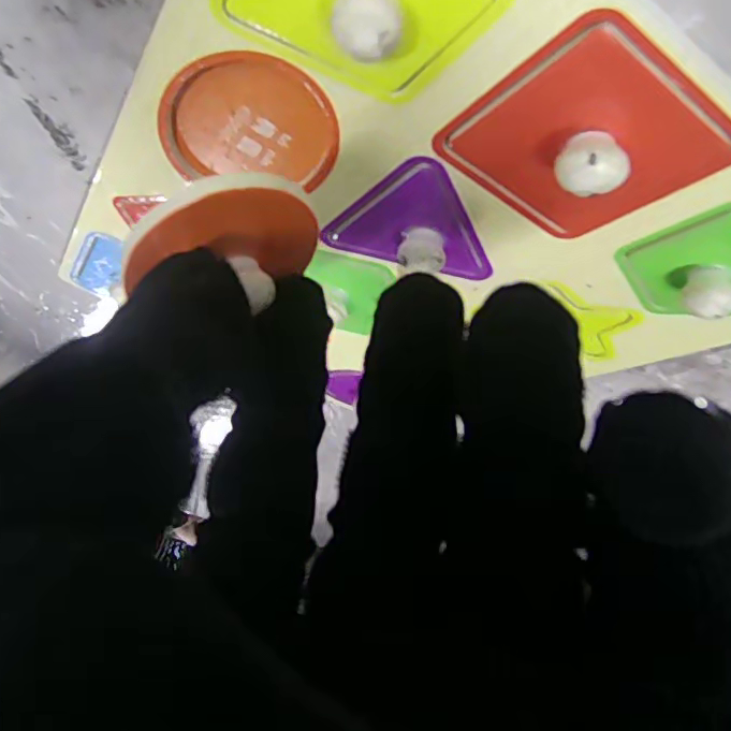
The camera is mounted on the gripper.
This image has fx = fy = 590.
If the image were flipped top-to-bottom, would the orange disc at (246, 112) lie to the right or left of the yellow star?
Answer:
left
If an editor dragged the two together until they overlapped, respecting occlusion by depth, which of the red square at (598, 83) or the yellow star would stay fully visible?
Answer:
the red square
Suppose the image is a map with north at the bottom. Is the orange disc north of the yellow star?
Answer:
no
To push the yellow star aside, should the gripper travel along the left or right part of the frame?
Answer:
right
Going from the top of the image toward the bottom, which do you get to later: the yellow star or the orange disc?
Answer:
the yellow star
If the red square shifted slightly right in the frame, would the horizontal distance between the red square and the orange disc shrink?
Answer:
no
